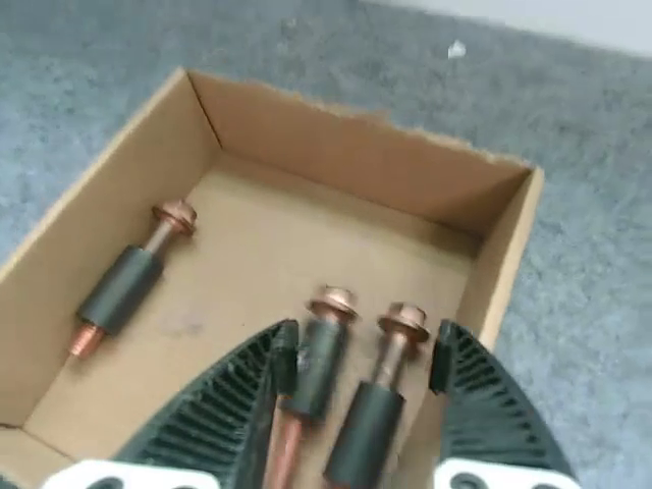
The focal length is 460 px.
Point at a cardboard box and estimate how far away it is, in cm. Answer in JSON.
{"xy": [311, 194], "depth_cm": 21.7}
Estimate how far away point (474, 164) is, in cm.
16.6
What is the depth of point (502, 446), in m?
0.080
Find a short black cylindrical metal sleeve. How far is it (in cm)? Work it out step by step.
Position in the image: (125, 284)
Endpoints: (96, 324), (149, 253)
Size in the image = √((149 − 96)² + (324 − 253)²) = 89 px
True size ≈ 3.3 cm
Depth = focal length × true size / size in the image = 460 × 3.3 / 89 = 17.1 cm
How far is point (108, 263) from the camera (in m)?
0.190
